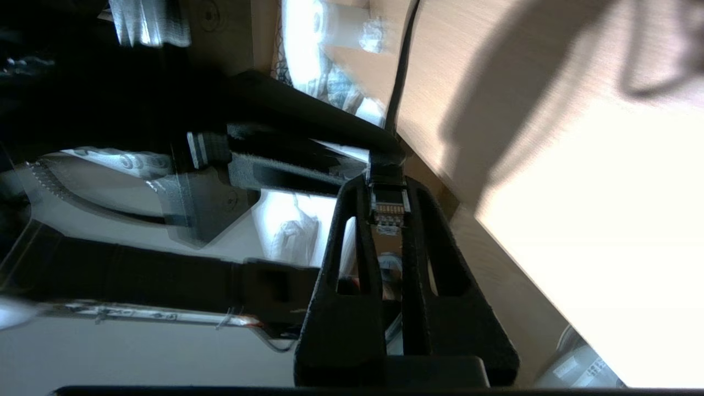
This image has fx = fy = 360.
(1) How much distance separates the camera from the spot at (570,237)? (in cm)
Solution: 34.0 cm
(2) Can you tell me which is farther away, the spot at (446,128) or the spot at (540,139)?
Solution: the spot at (446,128)
(3) Looking at this photo, what's the depth of the spot at (663,370)? (in cm)
Solution: 27.5 cm
(4) Depth order question: does the spot at (641,238) come after the spot at (408,116) going away from the camera? Reply YES or NO.
Solution: NO
